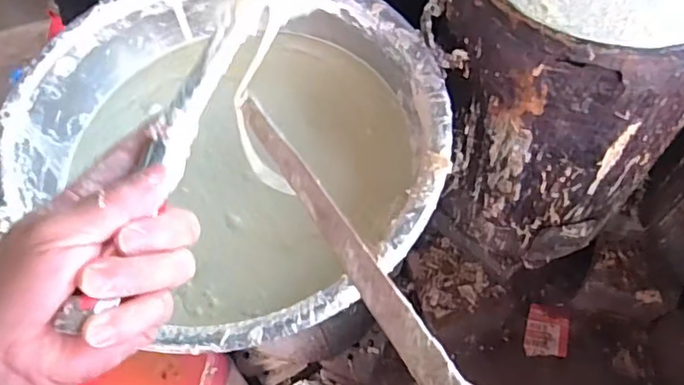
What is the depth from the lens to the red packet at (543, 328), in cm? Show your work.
Edges: (546, 306), (546, 357)
True span parallel to the image plane ≈ 12.4 cm
Apparent span = 357 - 306 = 51 px
Focal length ≈ 580 px
Distance from the camera = focal length × true span / apparent span = 580 × 12.4 / 51 = 141.0 cm
